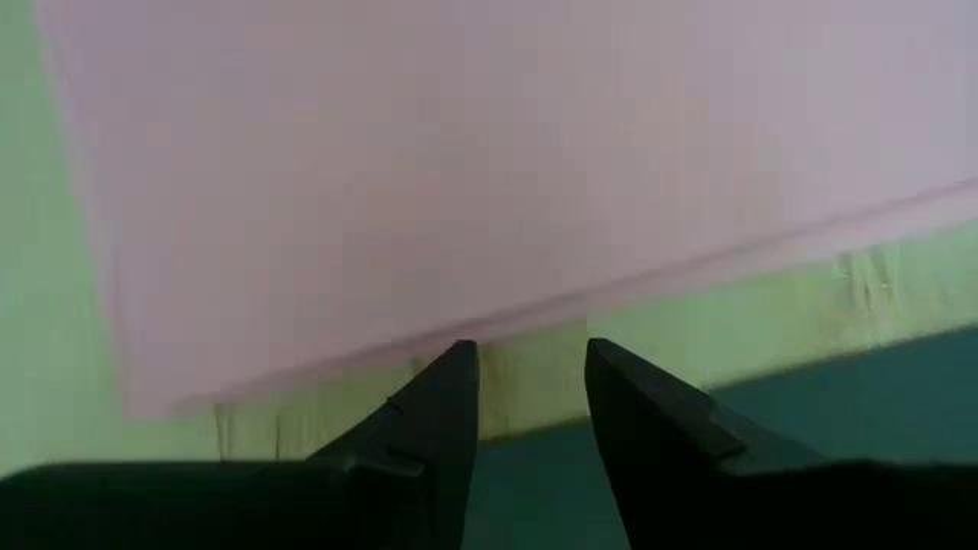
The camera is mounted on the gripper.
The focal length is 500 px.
Using the gripper's own axes, the move from the fingertips to the bare wood strip @ 534,367 is 0.00 meters to the left, 0.01 meters down and 0.01 meters forward.
